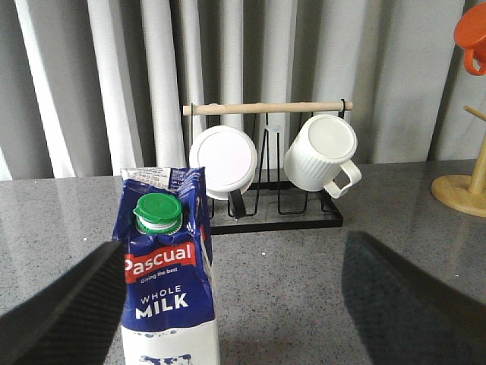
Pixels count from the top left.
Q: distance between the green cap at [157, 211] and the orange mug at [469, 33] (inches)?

19.4 inches

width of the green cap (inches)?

1.2 inches

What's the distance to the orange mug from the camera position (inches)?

20.1 inches

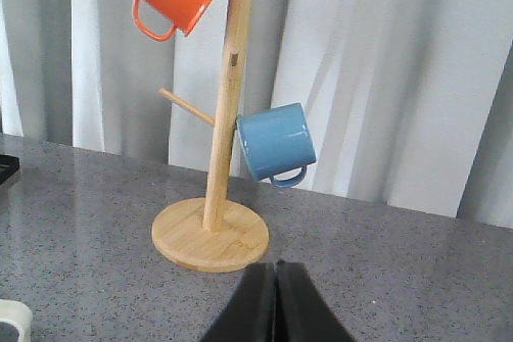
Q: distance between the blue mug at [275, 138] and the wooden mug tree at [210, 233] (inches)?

5.6 inches

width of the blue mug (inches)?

2.7 inches

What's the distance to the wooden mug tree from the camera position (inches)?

21.9 inches

